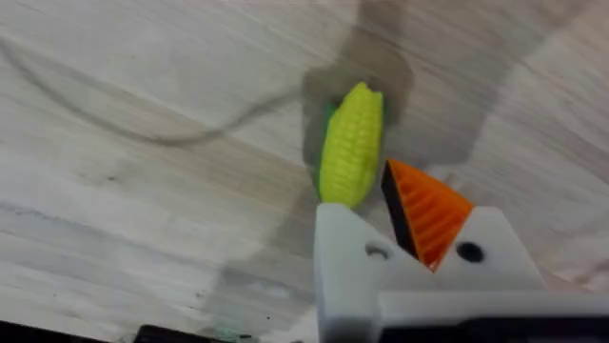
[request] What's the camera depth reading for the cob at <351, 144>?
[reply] 7 in
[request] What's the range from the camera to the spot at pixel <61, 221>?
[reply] 10 in
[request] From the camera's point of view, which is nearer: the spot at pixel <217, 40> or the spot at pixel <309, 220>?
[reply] the spot at pixel <217, 40>
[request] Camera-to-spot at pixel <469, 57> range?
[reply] 7 in
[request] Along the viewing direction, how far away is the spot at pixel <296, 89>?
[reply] 8 in
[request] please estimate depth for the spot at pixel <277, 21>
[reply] 7 in
